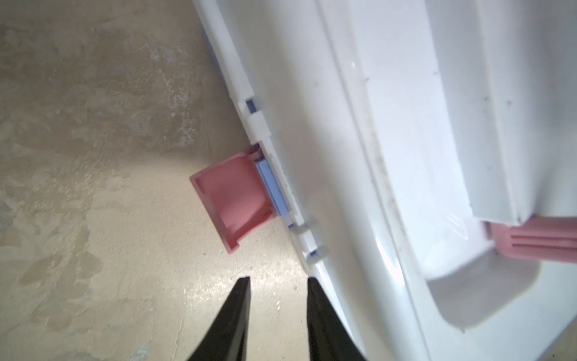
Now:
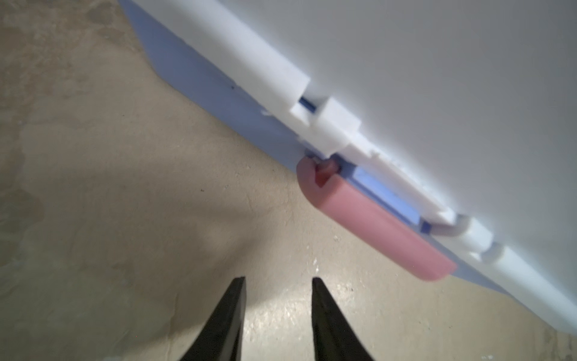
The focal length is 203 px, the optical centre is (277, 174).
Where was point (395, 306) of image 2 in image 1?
hidden
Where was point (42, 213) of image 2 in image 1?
[101, 267]
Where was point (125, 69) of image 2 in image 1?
[155, 167]
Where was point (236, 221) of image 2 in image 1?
[226, 275]
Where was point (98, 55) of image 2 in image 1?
[137, 157]
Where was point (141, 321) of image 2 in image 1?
[160, 332]
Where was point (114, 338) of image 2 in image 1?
[144, 341]
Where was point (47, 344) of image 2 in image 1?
[106, 341]
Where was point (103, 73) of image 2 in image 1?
[140, 171]
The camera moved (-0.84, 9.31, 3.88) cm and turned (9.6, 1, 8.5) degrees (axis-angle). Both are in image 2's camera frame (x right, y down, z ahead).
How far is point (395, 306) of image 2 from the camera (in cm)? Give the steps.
Same point in image 1: hidden, so can't triangulate
Estimated depth ≈ 15.2 cm
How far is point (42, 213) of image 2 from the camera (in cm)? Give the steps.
Same point in image 1: (101, 267)
Lens distortion: small
Corrected for the turn = (101, 267) rotated by (-9.6, -1, -8.5) degrees = (95, 344)
Parallax in y = 344 − 213 = 131 px
Pixels from centre = 344 − 174 = 170 px
Depth = (focal length × move down − pixels from centre × move ahead) / parallax = (203 × 9.31 − 170 × 3.88) / 131 = (1889.93 − 659.6) / 131 = 1230.33 / 131 = 9.4 cm
